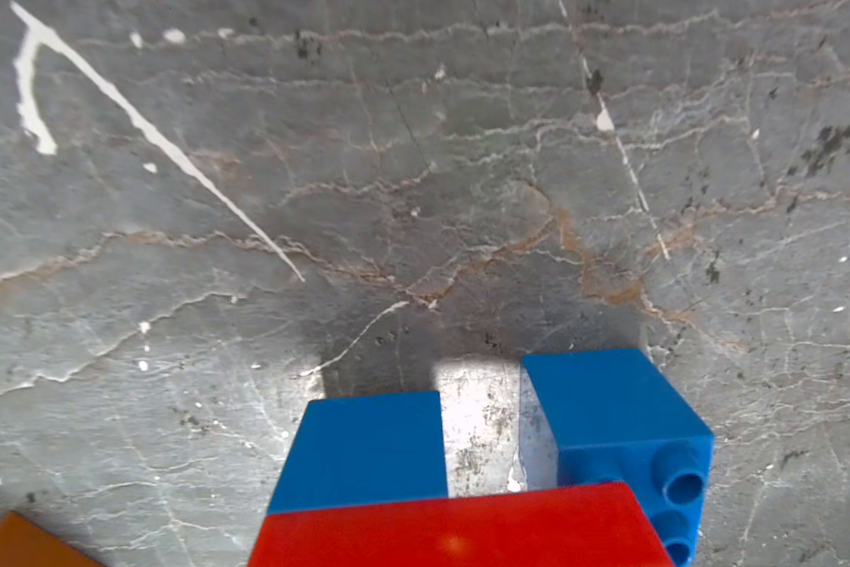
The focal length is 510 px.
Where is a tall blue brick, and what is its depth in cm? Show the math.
Location: (367, 452)
Edges: (287, 457), (443, 443)
Apparent size = sqrt((443 - 287)^2 + (457 - 443)^2) = 157 px
Real size ≈ 3.2 cm
Distance = focal length * real size / apparent size = 510 * 3.2 / 157 = 10.4 cm
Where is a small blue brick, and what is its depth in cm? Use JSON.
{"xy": [609, 423], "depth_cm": 10.3}
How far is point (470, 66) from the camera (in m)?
0.106
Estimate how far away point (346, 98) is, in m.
0.106
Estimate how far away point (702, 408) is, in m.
0.142
